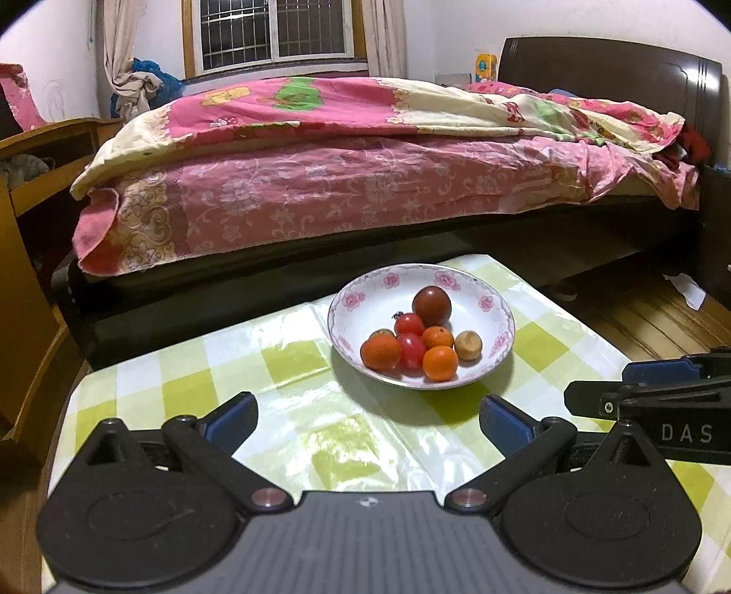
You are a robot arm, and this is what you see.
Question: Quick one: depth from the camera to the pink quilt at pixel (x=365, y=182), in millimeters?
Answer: Maybe 377 millimeters.

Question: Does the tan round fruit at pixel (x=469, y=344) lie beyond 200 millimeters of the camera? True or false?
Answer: true

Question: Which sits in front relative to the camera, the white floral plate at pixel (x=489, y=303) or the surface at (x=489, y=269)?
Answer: Should be the white floral plate at pixel (x=489, y=303).

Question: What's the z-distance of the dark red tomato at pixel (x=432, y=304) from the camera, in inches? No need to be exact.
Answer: It's roughly 13 inches from the lens.

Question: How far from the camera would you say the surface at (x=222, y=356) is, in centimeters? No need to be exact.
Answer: That's 33 centimeters.

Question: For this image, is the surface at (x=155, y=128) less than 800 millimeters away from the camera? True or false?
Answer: true

